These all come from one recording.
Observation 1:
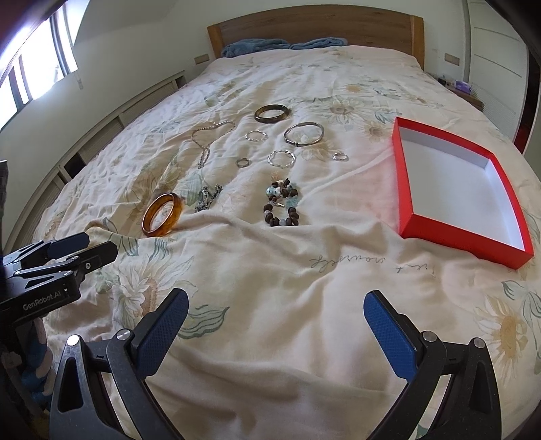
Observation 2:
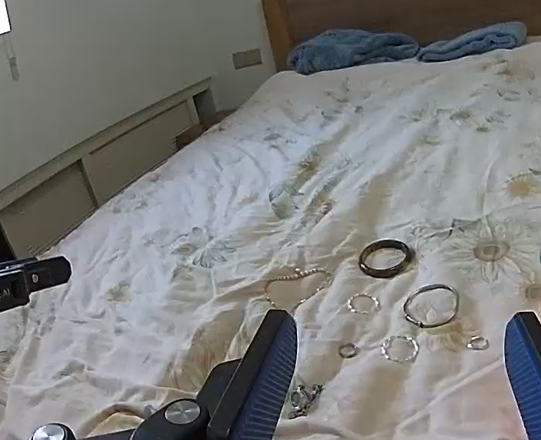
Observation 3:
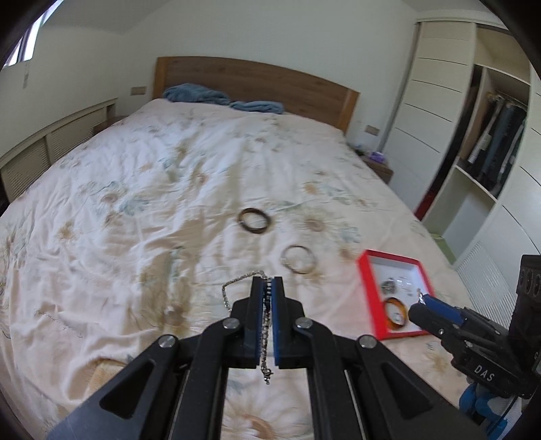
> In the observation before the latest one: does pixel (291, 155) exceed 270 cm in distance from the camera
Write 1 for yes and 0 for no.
0
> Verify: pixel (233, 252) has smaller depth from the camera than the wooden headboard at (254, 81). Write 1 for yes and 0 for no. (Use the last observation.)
1
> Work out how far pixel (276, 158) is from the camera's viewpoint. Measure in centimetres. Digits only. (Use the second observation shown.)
118.7
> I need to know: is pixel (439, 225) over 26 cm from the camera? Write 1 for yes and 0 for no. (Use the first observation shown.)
0
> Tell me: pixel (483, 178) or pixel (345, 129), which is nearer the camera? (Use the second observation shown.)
pixel (483, 178)
